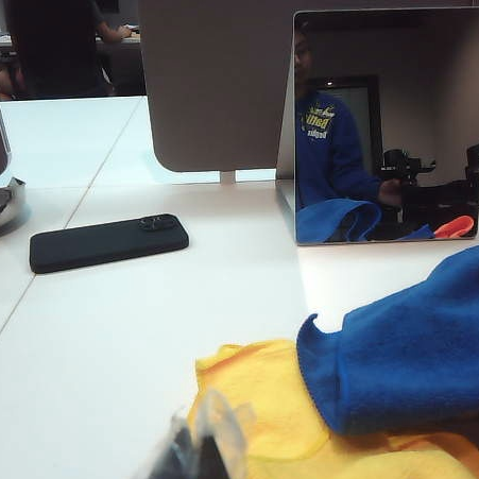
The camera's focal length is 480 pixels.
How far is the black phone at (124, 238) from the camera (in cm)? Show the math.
True size ~ 16.2 cm
Edges: (29, 255), (184, 229)
Size in pixels = sqrt((184 - 29)**2 + (255 - 229)**2) = 157 px
Depth = focal length * true size / size in pixels = 480 * 16.2 / 157 = 49.5 cm
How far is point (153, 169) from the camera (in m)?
0.774
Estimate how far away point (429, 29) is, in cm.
47.9
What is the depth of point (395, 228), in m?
0.522
